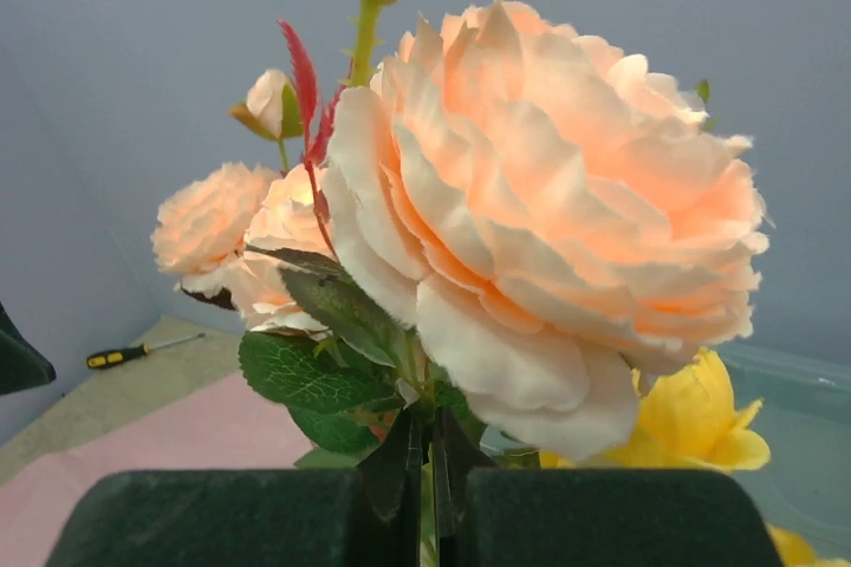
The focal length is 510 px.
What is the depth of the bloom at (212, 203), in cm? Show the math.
Actual size ~ 5.9 cm
Edges: (178, 273), (233, 163)
Size in the image = sqrt((233 - 178)**2 + (273 - 163)**2) = 123 px
Depth = focal length * actual size / size in the image = 510 * 5.9 / 123 = 24.5 cm
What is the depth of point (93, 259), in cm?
89.9
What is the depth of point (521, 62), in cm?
9.8
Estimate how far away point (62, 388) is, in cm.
88.0
